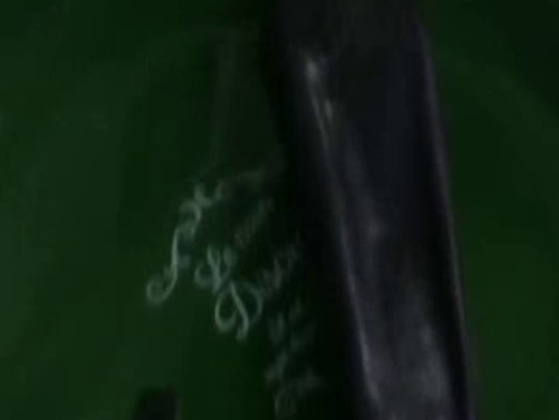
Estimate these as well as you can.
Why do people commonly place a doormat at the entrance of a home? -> People commonly use a doormat so that dirt and moisture can be wiped from shoes before entering.
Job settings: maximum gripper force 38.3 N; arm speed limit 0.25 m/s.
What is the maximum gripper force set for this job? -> The maximum gripper force is set to 38.3 N.
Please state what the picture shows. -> The picture shows a long, dark, shiny object in front of a dark green background bearing pale, ornate lettering.
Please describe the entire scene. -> The scene is dim and somewhat blurry, with a dark green background filling most of the view. A long, dark, glossy object extends down the right side. To its left, pale decorative lettering is visible on the green background.
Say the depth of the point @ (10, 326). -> It's 295 millimeters away.
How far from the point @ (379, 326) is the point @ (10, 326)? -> Around 94 millimeters, point to point.
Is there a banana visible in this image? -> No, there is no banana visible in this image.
